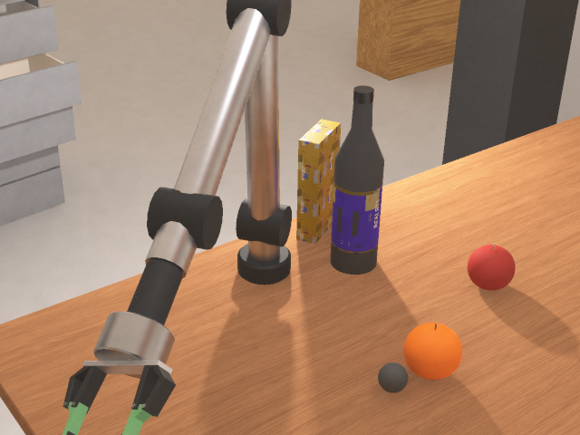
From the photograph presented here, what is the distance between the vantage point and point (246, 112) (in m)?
1.263

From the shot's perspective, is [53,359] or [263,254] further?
[263,254]

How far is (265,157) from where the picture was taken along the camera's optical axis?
1.291m

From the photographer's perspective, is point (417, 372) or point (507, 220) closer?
point (417, 372)

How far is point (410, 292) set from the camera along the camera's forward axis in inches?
54.48

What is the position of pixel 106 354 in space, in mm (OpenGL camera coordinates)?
(-197, -147, -954)

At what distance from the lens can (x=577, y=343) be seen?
4.198 feet

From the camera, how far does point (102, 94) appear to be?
3.955 m

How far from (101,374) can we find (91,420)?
6.72 inches

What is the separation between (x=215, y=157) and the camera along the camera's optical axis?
1.070 m

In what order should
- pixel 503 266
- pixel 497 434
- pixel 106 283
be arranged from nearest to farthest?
pixel 497 434
pixel 503 266
pixel 106 283

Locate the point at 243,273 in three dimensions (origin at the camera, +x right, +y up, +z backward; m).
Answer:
(-0.073, -0.087, -1.397)

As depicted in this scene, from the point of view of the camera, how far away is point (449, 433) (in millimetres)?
1117

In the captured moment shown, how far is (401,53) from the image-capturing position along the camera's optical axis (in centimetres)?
412.1

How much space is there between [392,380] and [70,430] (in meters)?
0.423

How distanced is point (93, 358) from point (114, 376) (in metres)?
0.052

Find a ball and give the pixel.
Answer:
[392,377]

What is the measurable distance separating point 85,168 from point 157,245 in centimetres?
240.9

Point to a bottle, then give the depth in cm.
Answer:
[357, 192], 134.9 cm
